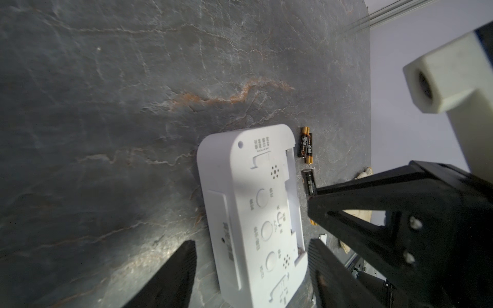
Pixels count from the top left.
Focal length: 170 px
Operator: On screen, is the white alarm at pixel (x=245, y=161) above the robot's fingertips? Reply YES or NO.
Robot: YES
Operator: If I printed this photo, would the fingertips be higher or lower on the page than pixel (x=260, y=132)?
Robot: lower
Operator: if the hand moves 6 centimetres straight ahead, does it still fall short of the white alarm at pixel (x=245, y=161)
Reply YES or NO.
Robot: NO
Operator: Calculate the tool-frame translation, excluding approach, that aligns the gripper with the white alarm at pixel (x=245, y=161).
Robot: 0.2 centimetres to the left, 3.4 centimetres up
